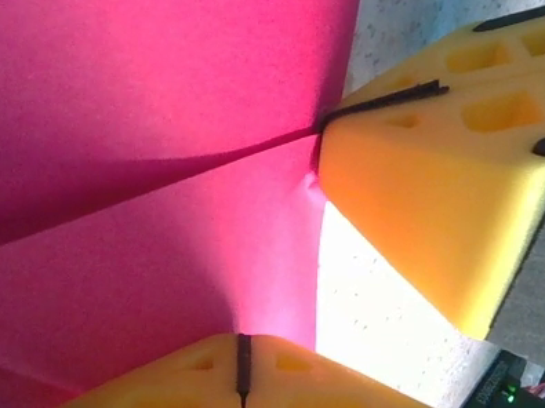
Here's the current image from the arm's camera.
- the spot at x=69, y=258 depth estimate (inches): 2.6
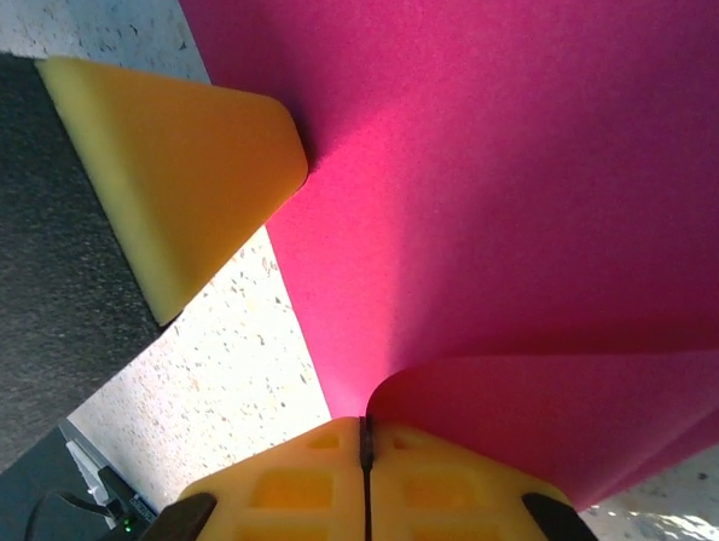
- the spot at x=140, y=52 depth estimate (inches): 4.6
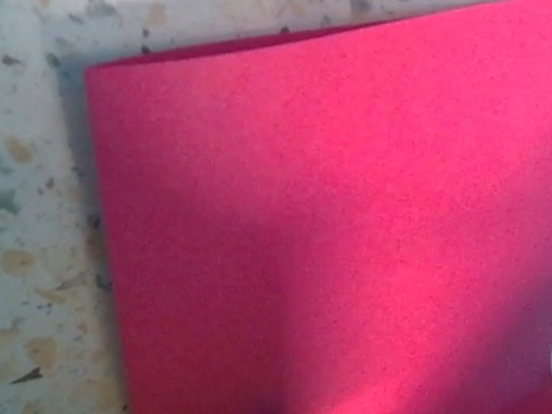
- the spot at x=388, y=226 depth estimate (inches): 3.5
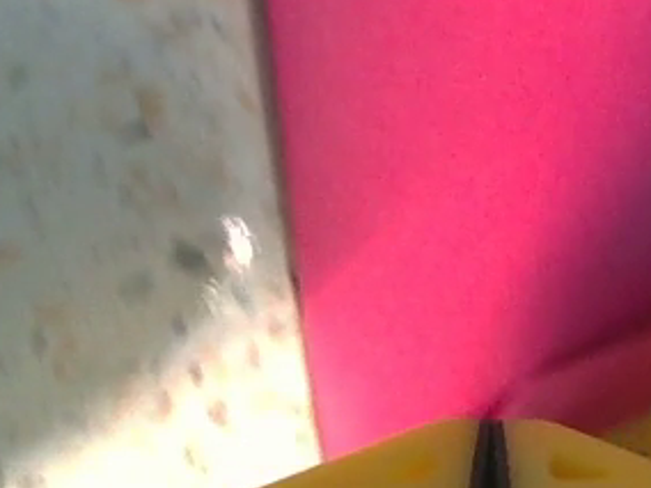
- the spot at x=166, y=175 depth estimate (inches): 3.7
